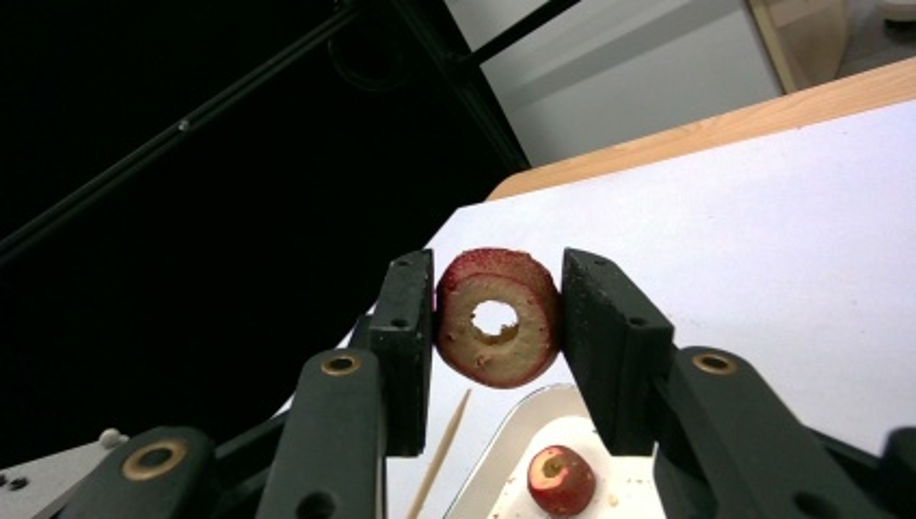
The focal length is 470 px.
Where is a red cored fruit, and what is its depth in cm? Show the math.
Pixel: (493, 275)
Endpoints: (499, 249), (499, 386)
Size in pixels = 386 - 249 = 137 px
True size ≈ 2.7 cm
Distance from the camera = focal length × true size / size in pixels = 470 × 2.7 / 137 = 9.3 cm
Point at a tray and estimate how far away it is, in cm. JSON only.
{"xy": [547, 418], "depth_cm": 25.5}
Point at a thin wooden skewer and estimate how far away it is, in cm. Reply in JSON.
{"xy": [463, 405], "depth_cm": 31.8}
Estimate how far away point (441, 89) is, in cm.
140.6
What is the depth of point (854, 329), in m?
0.194
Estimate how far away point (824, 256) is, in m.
0.230
